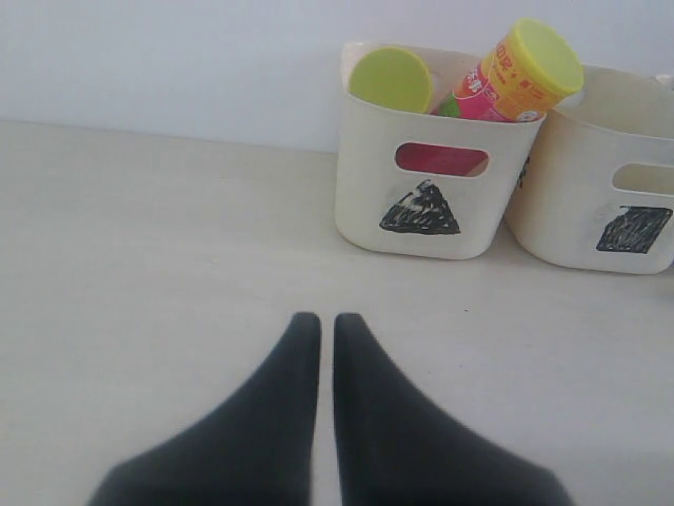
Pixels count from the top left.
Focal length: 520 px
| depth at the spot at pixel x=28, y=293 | 0.397m |
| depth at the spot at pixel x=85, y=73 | 0.625m |
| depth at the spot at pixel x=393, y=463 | 0.059m |
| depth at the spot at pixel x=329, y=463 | 0.310m |
